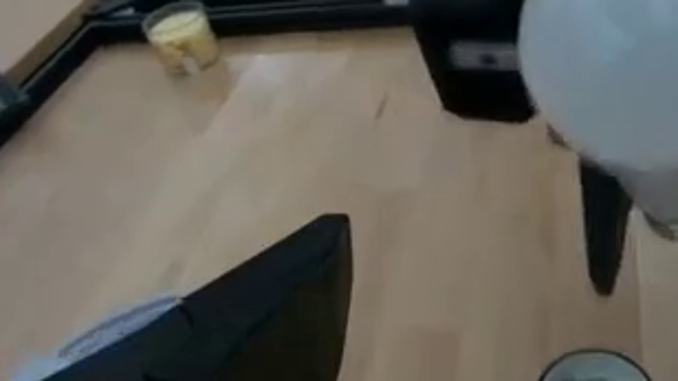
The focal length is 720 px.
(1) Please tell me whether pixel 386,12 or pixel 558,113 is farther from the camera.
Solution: pixel 386,12
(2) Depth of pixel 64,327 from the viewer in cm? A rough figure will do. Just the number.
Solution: 43
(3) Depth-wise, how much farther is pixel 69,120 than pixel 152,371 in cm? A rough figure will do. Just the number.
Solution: 53
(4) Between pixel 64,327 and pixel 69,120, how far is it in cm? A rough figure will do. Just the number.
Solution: 22
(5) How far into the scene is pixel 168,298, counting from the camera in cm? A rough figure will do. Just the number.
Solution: 43
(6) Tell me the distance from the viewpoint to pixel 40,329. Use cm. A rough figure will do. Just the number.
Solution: 44
